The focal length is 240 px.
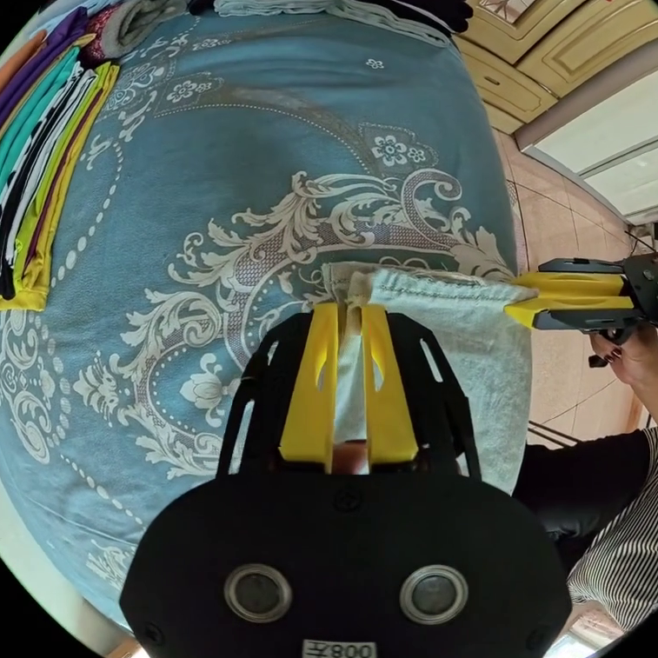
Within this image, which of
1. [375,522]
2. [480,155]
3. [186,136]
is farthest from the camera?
[480,155]

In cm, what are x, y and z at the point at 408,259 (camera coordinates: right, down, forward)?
(8.0, -7.0, 23.3)

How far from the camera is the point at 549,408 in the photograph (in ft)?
3.52

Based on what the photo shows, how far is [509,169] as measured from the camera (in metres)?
0.97

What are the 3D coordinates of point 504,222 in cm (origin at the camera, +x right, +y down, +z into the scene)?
(22.7, -13.8, 24.8)

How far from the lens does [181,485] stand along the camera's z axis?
0.701ft

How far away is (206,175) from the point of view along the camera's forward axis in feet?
0.67

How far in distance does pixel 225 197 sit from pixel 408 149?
0.696ft

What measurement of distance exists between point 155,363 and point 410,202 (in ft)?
1.02

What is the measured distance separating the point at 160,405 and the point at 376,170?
0.33 m

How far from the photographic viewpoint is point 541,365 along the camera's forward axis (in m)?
1.04

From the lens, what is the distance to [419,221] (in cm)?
23.4

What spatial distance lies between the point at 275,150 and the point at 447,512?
0.30 metres

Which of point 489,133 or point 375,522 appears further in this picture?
point 489,133

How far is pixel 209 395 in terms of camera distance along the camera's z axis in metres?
0.21

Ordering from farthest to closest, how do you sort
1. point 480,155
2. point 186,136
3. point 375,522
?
point 480,155 → point 186,136 → point 375,522

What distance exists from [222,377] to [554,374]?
1687 millimetres

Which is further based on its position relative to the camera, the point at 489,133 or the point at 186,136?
the point at 489,133

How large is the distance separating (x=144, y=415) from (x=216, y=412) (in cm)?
8.6

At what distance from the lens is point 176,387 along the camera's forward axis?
210mm

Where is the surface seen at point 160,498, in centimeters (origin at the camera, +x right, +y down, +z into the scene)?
(-20.4, 20.2, 21.1)

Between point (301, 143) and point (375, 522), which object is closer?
point (375, 522)

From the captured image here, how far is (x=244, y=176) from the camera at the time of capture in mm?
210
